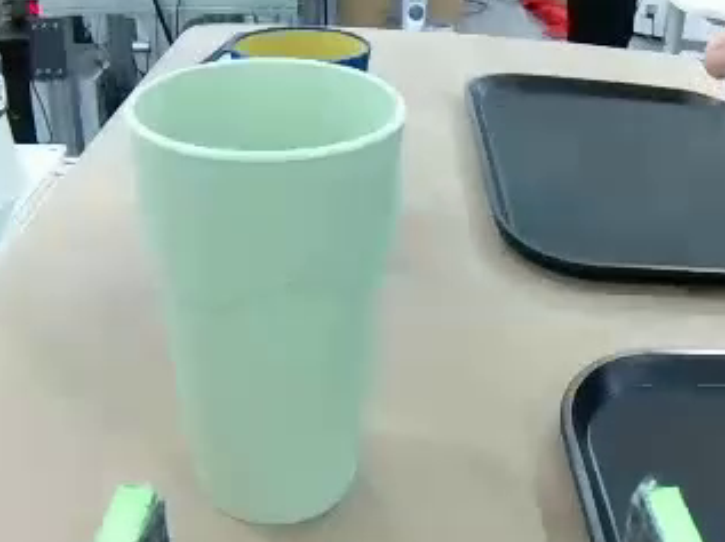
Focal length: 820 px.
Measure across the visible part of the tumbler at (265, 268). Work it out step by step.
Real size ~ 17.5 cm
Edges: (265, 58), (265, 524)
Apparent size = 524 - 58 = 466 px
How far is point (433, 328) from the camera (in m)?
0.427
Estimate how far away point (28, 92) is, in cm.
187.7
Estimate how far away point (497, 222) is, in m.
0.503
